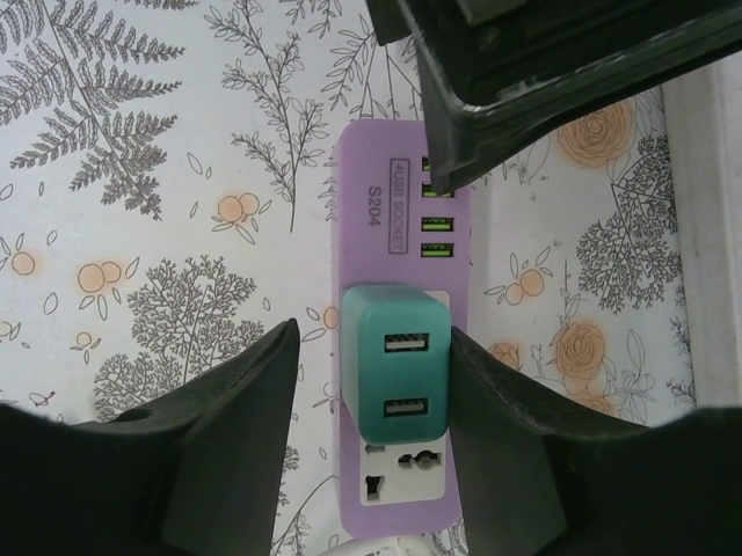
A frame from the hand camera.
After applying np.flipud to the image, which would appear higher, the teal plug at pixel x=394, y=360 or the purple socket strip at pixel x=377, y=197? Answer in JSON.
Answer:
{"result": "the teal plug"}
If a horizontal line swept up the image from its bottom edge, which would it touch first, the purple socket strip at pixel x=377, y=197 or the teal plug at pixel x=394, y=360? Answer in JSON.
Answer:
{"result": "the teal plug"}
